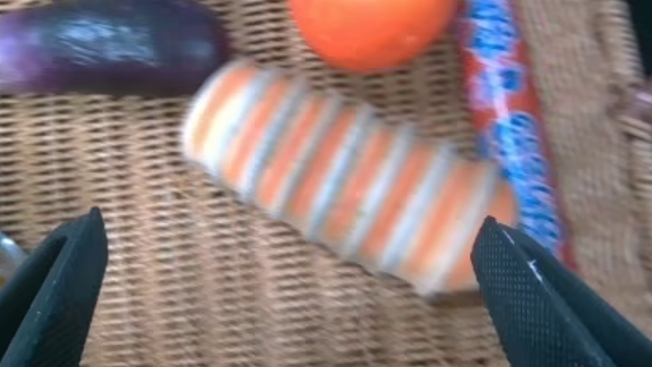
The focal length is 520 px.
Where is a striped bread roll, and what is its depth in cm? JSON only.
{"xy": [375, 190], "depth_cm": 20.5}
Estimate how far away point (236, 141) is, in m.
0.215
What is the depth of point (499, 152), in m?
0.220
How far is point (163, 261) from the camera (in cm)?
25.1
